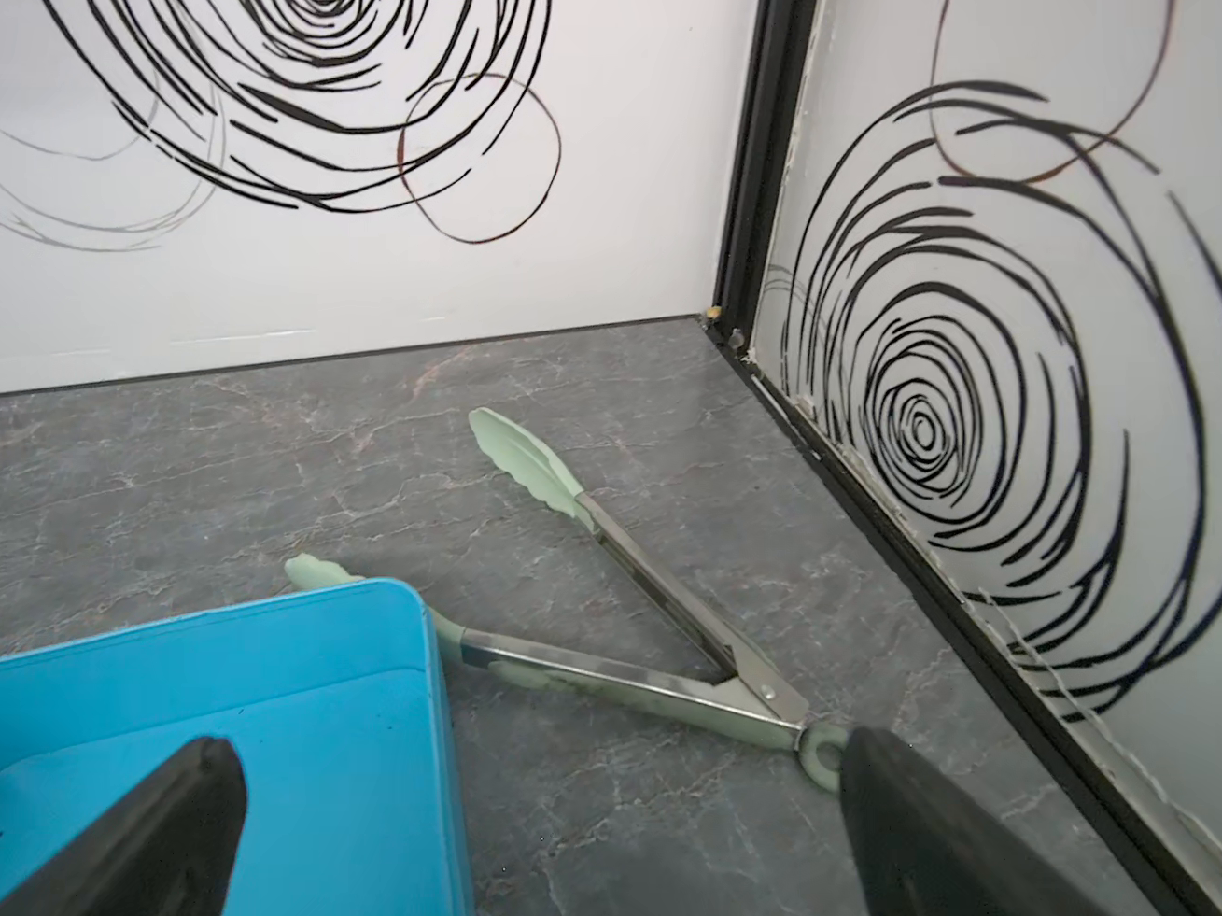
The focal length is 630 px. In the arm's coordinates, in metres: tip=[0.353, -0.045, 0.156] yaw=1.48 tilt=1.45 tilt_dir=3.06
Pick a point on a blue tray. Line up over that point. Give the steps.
Blue tray: pixel (7, 748)
Spot straight below the gripper: below the image
Offset right in the image ≈ -0.202 m
Offset up in the image ≈ 0.082 m
Image right, in the arm's axes = (cos(yaw), sin(yaw)) = (cos(1.48), sin(1.48)) = (0.091, 0.996)
Image up, in the arm's axes = (-sin(yaw), cos(yaw)) = (-0.996, 0.091)
Move = offset right × image right + offset up × image up = -0.202 × (0.091, 0.996) + 0.082 × (-0.996, 0.091) = (-0.100, -0.194) m
Goal = tip + move = (0.353, -0.045) + (-0.100, -0.194) = (0.253, -0.239) m
Length of the move = √((-0.100)² + (-0.194)²) = 0.218 m
Lined up before moving (within 0.02 m)? 0.218 ≥ 0.02, so no
